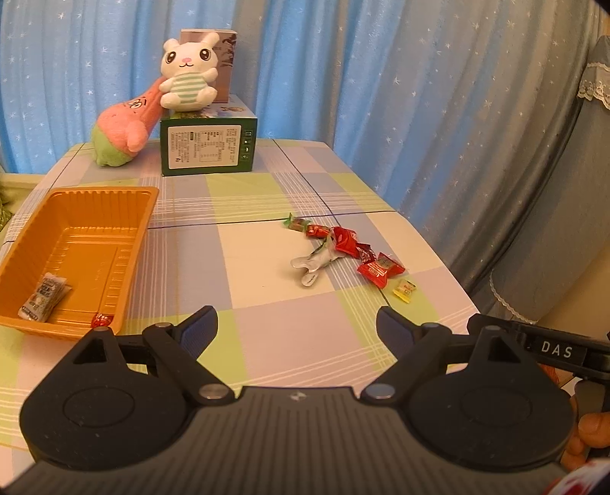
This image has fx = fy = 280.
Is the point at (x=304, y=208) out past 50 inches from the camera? No
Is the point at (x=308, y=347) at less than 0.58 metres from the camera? Yes
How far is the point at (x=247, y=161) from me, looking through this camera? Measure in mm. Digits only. 616
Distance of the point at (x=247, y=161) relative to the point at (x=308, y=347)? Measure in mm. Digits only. 439
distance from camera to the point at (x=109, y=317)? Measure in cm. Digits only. 28.3
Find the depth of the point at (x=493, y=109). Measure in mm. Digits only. 832
